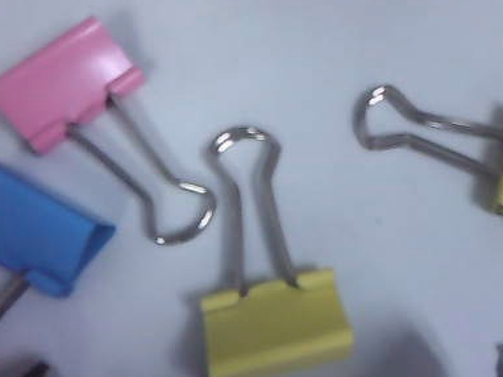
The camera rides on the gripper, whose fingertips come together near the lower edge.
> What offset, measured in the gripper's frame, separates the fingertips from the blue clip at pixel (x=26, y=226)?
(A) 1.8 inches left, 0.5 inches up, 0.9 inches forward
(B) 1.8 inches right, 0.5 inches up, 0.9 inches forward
A
